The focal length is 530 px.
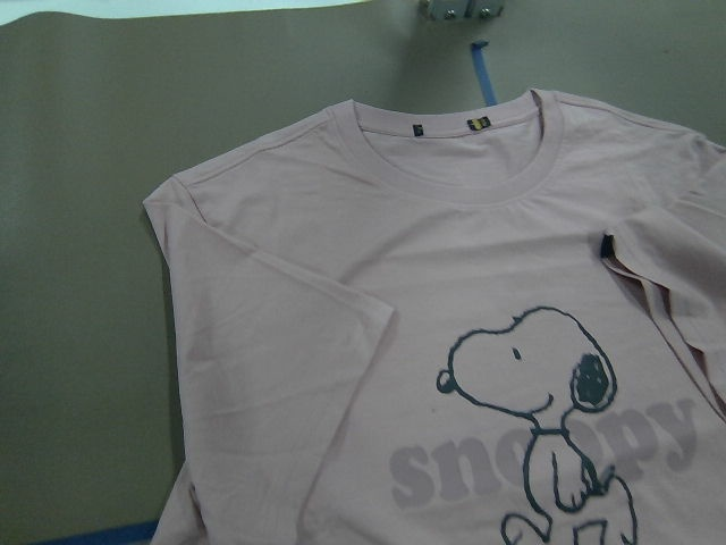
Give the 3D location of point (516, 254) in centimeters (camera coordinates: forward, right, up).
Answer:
(40.3, 11.7, 1.6)

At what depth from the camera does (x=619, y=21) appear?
522 millimetres

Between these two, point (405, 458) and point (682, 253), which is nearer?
point (405, 458)

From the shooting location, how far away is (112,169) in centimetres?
39.3

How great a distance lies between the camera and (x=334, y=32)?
473 millimetres

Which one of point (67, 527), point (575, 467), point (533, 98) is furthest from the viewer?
point (533, 98)

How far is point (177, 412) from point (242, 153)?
199mm

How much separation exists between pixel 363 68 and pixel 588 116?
0.663 feet

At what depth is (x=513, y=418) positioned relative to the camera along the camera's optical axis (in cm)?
35.2

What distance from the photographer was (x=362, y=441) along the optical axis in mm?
336

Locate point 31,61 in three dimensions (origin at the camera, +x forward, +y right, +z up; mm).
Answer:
(423, -268, 172)

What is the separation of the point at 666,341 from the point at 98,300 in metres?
0.403

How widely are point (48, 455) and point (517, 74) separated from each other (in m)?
0.466

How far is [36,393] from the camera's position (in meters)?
0.324

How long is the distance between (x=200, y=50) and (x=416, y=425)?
1.156 ft

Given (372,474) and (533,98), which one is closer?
(372,474)

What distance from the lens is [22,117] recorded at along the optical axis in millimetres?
402

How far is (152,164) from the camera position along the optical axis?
0.399 m

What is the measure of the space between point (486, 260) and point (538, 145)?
0.123 meters

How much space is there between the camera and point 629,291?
0.401m

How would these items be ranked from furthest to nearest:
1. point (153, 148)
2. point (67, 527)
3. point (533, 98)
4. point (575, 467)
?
point (533, 98) > point (153, 148) > point (575, 467) > point (67, 527)

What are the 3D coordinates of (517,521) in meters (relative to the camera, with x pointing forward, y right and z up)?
(0.327, 0.096, -0.153)

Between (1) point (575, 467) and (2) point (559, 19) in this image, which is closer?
(1) point (575, 467)
